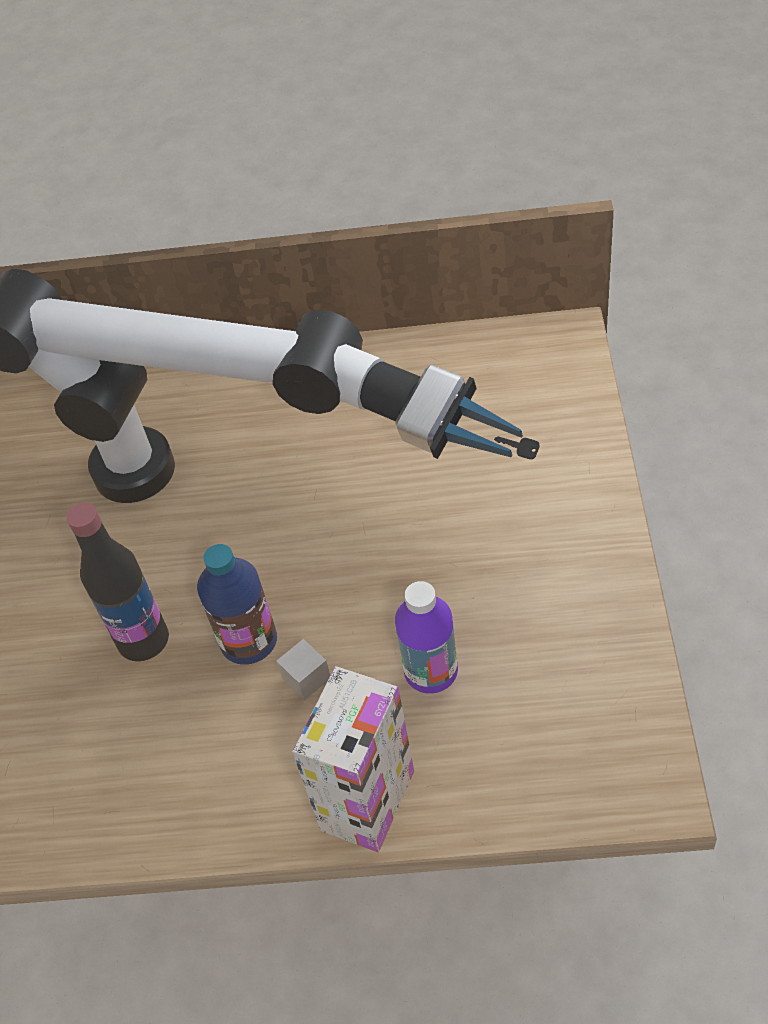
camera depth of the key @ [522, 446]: 126cm.
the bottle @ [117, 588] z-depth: 124cm.
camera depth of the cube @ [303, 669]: 128cm.
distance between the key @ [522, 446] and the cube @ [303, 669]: 33cm.
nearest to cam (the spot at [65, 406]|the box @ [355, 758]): The box @ [355, 758].
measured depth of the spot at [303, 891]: 184cm.
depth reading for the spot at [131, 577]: 125cm.
